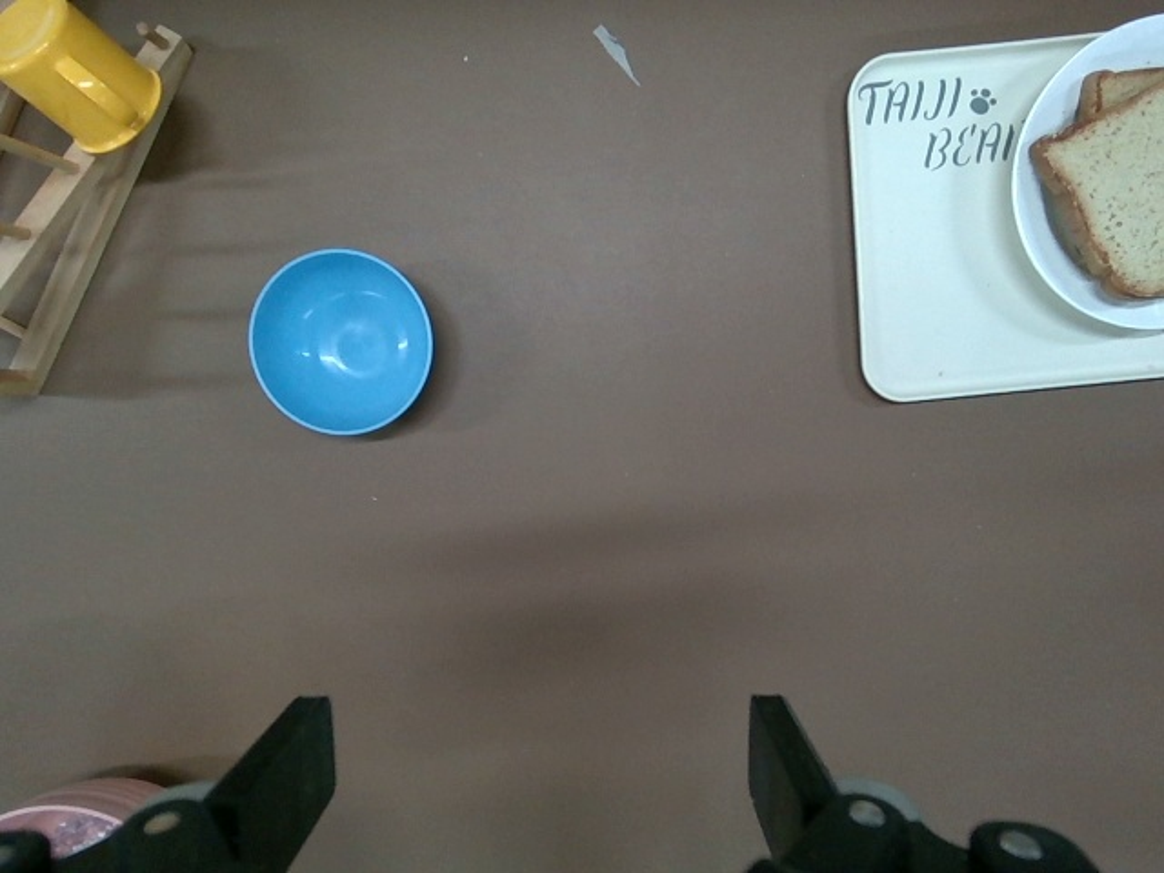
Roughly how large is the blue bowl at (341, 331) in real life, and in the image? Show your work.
True size ≈ 13.6 cm
Opposite edges: (341, 250), (341, 433)
Size in the image = 433 − 250 = 183 px
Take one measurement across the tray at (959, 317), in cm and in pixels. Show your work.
True size ≈ 26.7 cm
Opposite edges: (983, 46), (1016, 390)
Size in the image = √((1016 − 983)² + (390 − 46)²) = 346 px
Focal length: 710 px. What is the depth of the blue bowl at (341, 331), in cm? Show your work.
Depth = focal length × true size / size in the image = 710 × 13.6 / 183 = 52.8 cm
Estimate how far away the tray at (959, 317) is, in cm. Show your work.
Depth = focal length × true size / size in the image = 710 × 26.7 / 346 = 54.8 cm
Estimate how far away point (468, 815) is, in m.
0.607
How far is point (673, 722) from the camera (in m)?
0.596
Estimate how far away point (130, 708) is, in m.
0.599
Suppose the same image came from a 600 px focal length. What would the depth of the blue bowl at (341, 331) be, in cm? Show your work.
Depth = focal length × true size / size in the image = 600 × 13.6 / 183 = 44.6 cm
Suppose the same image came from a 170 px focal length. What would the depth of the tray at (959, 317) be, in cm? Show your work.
Depth = focal length × true size / size in the image = 170 × 26.7 / 346 = 13.1 cm
